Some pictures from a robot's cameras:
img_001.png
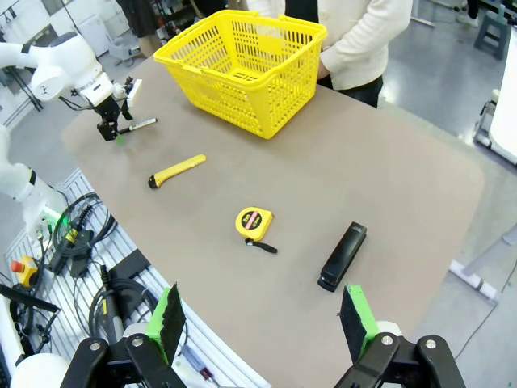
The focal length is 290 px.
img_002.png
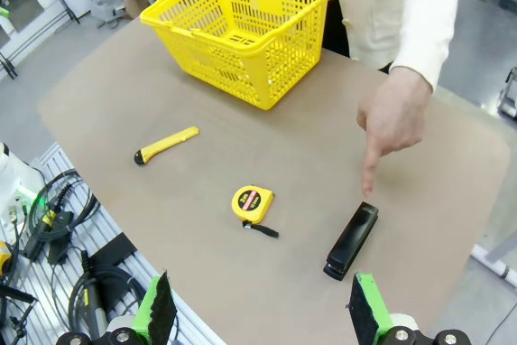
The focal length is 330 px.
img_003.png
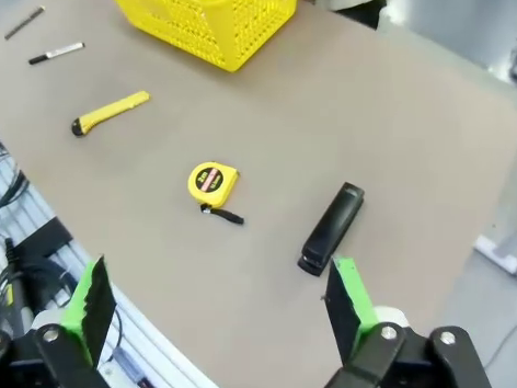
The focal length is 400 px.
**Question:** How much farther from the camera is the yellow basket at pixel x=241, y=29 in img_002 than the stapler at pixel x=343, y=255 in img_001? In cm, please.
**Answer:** 35.2

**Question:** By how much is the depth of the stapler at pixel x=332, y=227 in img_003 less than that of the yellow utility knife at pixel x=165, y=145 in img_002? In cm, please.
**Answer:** 20.1

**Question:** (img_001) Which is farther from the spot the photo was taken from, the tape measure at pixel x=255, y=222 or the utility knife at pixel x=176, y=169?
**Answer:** utility knife

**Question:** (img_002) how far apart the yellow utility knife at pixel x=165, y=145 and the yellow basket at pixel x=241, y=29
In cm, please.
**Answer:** 38.3

